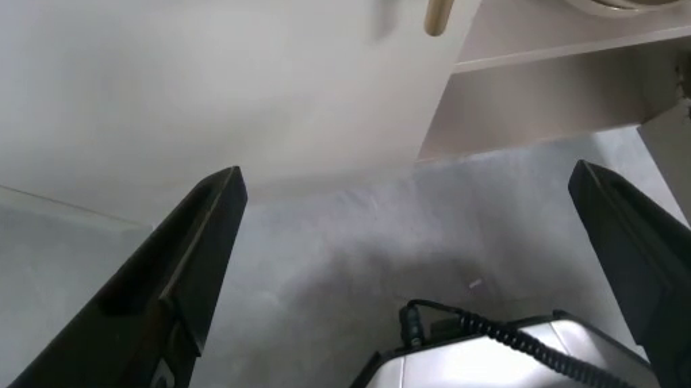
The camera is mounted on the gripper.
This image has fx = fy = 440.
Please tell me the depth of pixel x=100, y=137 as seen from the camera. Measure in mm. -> Depth: 345 mm.
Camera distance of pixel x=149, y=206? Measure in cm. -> Its depth is about 55.9 cm.
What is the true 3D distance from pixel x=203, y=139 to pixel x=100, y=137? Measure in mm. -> roughly 76 mm
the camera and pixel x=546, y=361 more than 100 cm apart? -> no
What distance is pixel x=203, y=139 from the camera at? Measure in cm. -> About 38.7 cm from the camera.
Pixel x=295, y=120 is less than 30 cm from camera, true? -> no
